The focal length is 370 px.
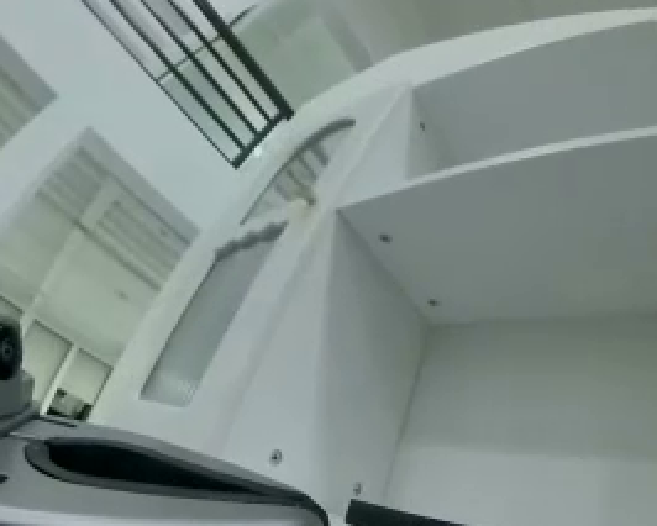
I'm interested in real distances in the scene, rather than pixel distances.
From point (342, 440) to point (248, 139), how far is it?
2.831 metres

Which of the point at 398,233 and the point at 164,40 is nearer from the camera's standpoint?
the point at 398,233

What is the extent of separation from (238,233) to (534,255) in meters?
0.423

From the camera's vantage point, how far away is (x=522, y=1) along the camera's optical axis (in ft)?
9.275

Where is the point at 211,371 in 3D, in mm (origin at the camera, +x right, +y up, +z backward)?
(-118, -102, -363)

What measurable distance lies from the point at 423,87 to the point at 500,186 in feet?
1.194

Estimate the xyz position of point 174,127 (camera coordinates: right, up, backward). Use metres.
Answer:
(-0.908, 0.794, -2.221)

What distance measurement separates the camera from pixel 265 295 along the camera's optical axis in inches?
15.52

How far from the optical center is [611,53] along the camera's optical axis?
1.396 feet

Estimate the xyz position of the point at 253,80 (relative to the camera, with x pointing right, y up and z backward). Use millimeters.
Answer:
(-624, 1429, -2978)

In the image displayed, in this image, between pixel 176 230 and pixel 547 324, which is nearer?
pixel 547 324

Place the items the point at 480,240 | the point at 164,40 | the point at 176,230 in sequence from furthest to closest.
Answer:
the point at 164,40
the point at 176,230
the point at 480,240

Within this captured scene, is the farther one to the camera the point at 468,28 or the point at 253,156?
the point at 468,28

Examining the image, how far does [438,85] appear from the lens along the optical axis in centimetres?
60.4

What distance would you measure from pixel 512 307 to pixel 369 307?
0.193 m

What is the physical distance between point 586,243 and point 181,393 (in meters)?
0.460

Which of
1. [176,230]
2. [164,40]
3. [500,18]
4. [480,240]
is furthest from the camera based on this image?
[500,18]

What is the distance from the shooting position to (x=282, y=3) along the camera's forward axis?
142.76 inches

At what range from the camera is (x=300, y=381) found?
1.222ft

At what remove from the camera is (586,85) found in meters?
0.475

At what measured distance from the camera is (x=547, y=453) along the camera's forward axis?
1.056ft

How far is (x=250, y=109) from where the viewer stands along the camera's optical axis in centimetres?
299.5

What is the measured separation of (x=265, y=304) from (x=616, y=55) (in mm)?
585
